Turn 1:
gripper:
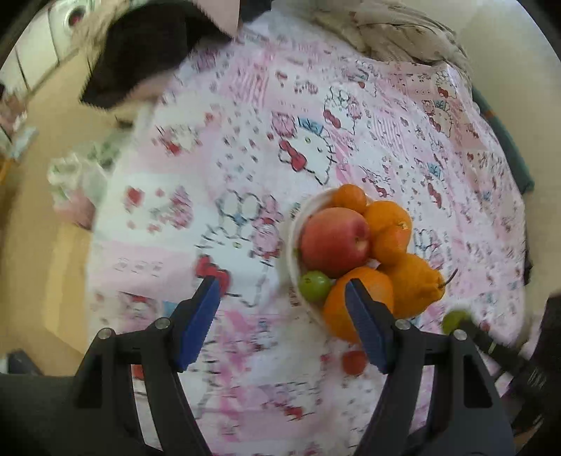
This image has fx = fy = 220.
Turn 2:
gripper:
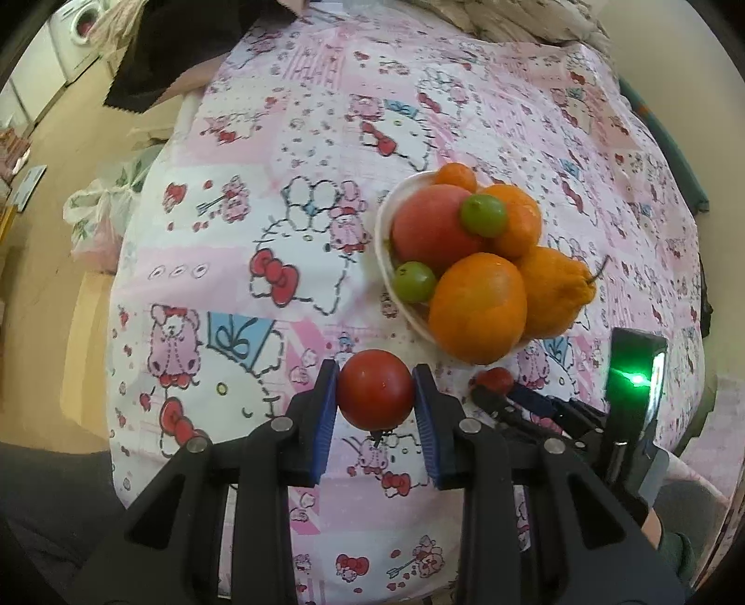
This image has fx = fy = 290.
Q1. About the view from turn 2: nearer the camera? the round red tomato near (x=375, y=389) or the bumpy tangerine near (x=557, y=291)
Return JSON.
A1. {"answer": "round red tomato"}

